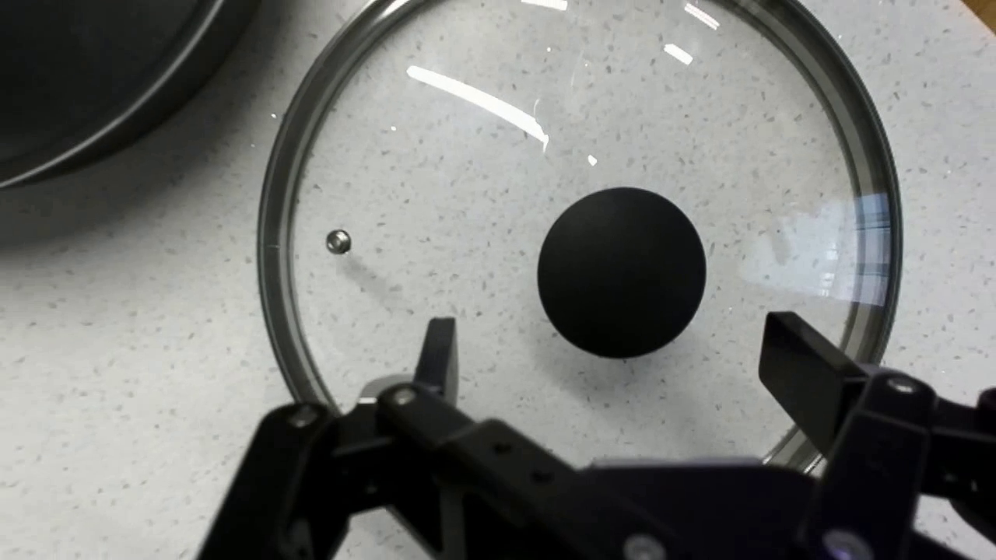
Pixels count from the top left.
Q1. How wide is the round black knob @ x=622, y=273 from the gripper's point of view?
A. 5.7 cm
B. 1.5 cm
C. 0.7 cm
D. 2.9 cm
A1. A

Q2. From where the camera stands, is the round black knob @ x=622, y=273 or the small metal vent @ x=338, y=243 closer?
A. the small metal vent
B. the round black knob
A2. B

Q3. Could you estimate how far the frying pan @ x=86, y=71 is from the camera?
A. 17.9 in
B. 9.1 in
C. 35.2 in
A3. B

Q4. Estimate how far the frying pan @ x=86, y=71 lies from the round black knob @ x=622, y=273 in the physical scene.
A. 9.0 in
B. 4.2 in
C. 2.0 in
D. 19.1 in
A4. A

